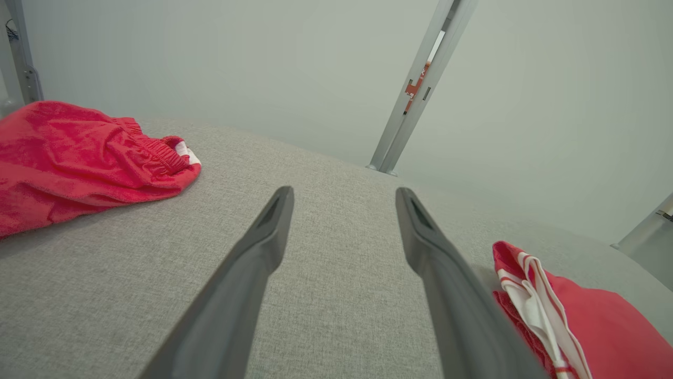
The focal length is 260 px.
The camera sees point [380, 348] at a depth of 19 centimeters.
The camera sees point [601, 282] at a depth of 37 centimeters.
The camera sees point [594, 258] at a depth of 45 centimeters.
